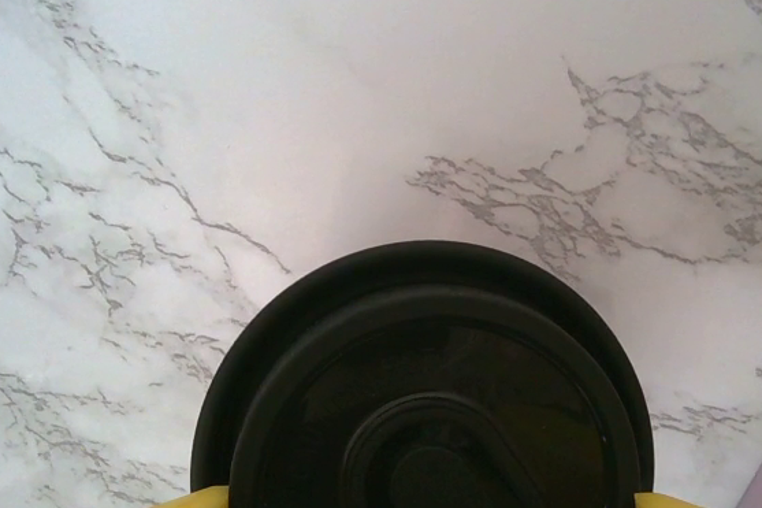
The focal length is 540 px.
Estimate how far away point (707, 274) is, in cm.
15.7
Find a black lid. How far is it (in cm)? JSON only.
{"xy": [431, 390], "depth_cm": 8.7}
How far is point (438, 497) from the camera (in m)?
0.090
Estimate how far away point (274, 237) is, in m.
0.173
